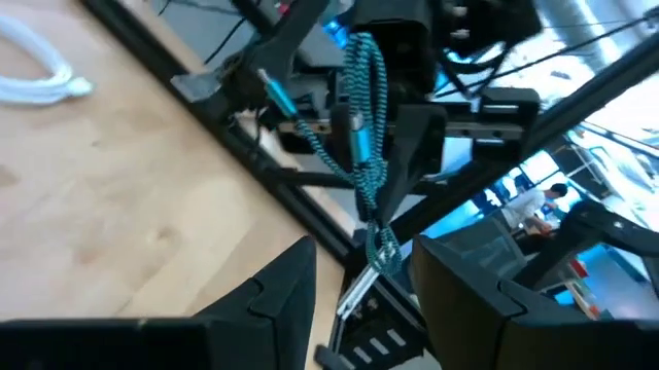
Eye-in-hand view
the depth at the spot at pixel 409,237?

Roughly 22.8 inches.

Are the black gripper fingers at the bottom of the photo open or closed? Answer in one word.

Open

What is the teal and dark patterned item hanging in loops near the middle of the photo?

A cord or shoelace

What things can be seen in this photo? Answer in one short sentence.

A light wooden tabletop, a white cable, a looped teal and dark cord, black gripper fingers, a black metal frame with equipment, and a person in the background.

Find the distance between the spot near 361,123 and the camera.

It's 6.2 inches away.

